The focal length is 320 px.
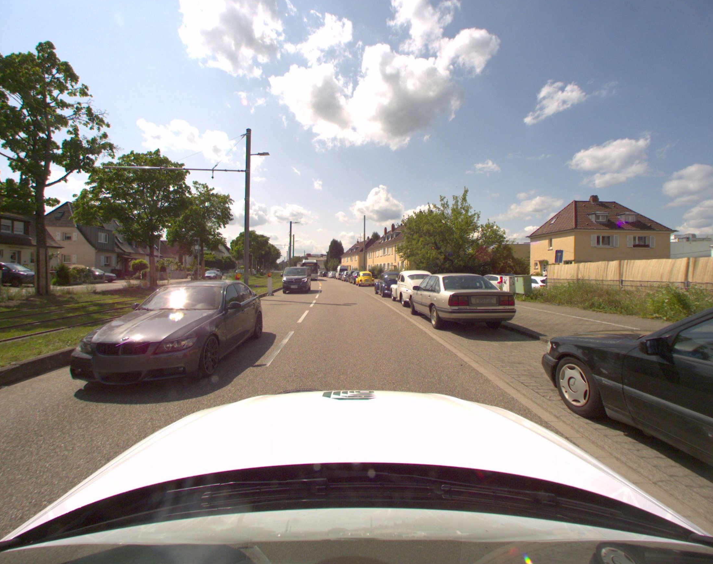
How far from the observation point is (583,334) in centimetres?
354

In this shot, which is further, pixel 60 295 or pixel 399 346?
pixel 60 295

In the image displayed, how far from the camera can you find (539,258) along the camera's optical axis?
42.2m

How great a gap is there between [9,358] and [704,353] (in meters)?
9.07

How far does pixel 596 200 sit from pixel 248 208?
42165mm

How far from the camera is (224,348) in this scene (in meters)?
5.23

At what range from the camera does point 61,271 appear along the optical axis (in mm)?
24908

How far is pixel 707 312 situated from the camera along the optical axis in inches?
96.1

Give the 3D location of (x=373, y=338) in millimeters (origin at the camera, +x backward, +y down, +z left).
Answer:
(-7345, 1277, -376)

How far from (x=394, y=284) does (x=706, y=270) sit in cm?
1091

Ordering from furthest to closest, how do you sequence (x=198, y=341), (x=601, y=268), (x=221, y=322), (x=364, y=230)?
1. (x=364, y=230)
2. (x=601, y=268)
3. (x=221, y=322)
4. (x=198, y=341)

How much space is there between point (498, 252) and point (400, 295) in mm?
23110

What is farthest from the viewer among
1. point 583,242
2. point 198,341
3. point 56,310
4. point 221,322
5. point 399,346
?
point 583,242

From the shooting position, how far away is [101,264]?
3765 centimetres

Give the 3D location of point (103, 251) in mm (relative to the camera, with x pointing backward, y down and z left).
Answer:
(-37808, -3756, 31455)

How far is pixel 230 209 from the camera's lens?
113 feet

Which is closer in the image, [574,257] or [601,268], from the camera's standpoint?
[601,268]

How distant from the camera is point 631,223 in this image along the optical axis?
37153mm

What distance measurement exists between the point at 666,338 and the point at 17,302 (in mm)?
20175

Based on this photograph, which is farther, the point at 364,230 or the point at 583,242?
the point at 364,230

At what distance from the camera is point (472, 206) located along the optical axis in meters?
36.7

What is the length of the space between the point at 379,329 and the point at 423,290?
2522 mm

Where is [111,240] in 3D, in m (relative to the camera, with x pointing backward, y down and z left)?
(-39.82, -5.35, 32.17)
